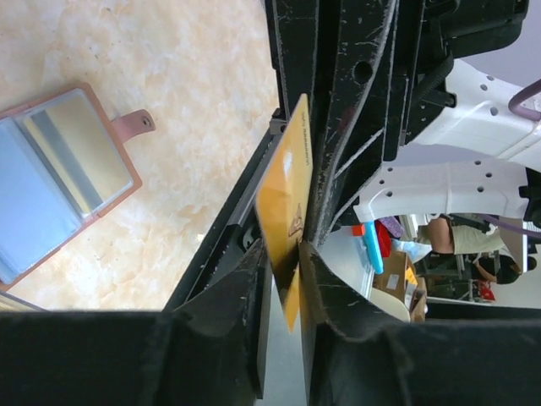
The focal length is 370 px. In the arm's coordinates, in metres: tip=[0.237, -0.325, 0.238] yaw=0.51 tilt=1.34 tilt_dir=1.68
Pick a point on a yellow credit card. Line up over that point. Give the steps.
Yellow credit card: pixel (282, 194)
Where the gripper would land: (19, 266)
Error right in the picture ≈ -0.031 m, after correcting for the viewing angle (in raw pixels, the point is right of the landing spot)
Error up in the picture ≈ 0.014 m
Picture right, in the arm's axes = (cos(yaw), sin(yaw)) = (cos(0.51), sin(0.51)) = (0.873, 0.488)
Picture up, in the arm's axes = (-sin(yaw), cos(yaw)) = (-0.488, 0.873)
Move = error right * picture right + error up * picture up = -0.031 * (0.873, 0.488) + 0.014 * (-0.488, 0.873) = (-0.034, -0.003) m
Target = tip + move = (0.237, -0.325) + (-0.034, -0.003) = (0.203, -0.328) m
Length of the move = sqrt((-0.034)^2 + (-0.003)^2) = 0.034 m
Lined up to begin with (within 0.02 m)? 0.034 >= 0.02, so no
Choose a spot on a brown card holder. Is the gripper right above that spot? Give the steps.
Brown card holder: pixel (133, 124)
Where the gripper would land: (19, 266)
Error right in the picture ≈ 0.072 m
Error up in the picture ≈ 0.136 m
Picture right, in the arm's axes = (cos(yaw), sin(yaw)) = (cos(0.51), sin(0.51)) = (0.873, 0.488)
Picture up, in the arm's axes = (-sin(yaw), cos(yaw)) = (-0.488, 0.873)
Move = error right * picture right + error up * picture up = 0.072 * (0.873, 0.488) + 0.136 * (-0.488, 0.873) = (-0.004, 0.154) m
Target = tip + move = (0.237, -0.325) + (-0.004, 0.154) = (0.233, -0.171) m
Length of the move = sqrt((-0.004)^2 + 0.154^2) = 0.154 m
Lined up (within 0.02 m)? 0.154 >= 0.02, so no
